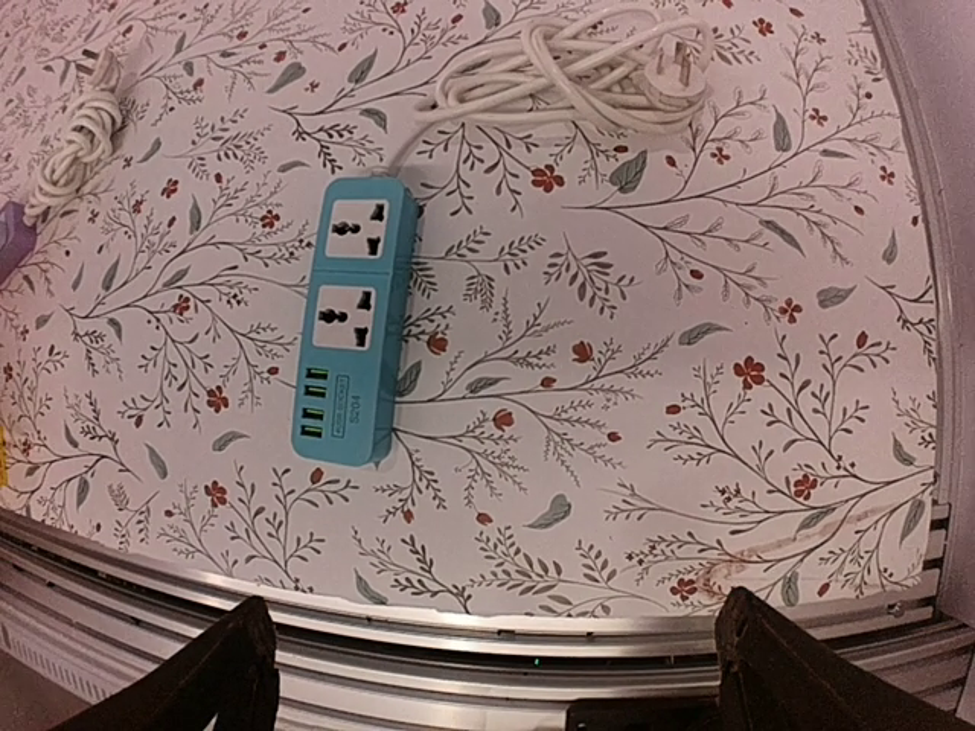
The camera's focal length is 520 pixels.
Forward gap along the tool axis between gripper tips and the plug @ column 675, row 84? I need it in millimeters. Estimated 215 millimeters.
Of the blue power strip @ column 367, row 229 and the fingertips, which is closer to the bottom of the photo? The fingertips are closer to the bottom edge than the blue power strip @ column 367, row 229.
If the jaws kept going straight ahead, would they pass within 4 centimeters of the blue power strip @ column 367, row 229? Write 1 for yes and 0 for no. 0
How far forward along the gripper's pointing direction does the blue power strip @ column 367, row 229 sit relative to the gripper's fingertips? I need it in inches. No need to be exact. Looks like 8 inches.
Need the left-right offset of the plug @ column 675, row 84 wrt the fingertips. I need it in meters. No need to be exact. 0.10 meters to the right or so.
